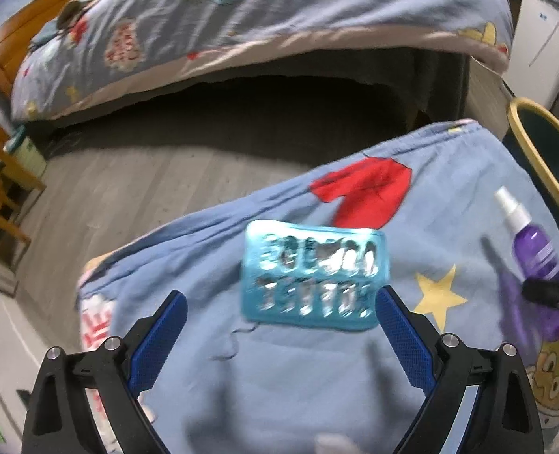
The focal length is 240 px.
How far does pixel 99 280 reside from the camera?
179mm

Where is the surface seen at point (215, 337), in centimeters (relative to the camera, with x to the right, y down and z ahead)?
(-4.5, 7.9, 15.7)

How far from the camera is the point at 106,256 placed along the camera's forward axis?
0.184 metres

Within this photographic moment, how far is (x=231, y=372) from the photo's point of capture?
0.145m

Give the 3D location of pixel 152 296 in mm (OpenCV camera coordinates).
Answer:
(-99, 54, 165)

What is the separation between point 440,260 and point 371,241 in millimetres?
63

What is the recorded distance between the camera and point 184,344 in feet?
0.507

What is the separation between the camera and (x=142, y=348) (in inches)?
2.59

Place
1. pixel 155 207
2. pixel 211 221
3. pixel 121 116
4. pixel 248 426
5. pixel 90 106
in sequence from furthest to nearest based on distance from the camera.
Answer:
pixel 121 116 > pixel 90 106 > pixel 155 207 > pixel 211 221 > pixel 248 426

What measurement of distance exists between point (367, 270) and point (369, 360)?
0.063m

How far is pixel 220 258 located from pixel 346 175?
11.7cm

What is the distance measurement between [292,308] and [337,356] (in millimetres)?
46

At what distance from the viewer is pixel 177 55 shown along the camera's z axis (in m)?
0.398

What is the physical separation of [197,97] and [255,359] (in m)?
0.800

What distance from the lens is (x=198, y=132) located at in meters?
0.613

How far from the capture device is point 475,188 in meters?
0.176

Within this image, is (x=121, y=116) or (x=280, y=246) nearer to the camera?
(x=280, y=246)

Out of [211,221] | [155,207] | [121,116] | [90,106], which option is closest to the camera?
[211,221]

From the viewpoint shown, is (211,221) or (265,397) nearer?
(265,397)

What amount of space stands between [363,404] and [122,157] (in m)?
0.834

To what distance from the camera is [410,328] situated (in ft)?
0.250

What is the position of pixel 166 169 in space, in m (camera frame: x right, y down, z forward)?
(-0.293, -0.149, 0.570)

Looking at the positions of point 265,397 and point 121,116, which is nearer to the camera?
point 265,397
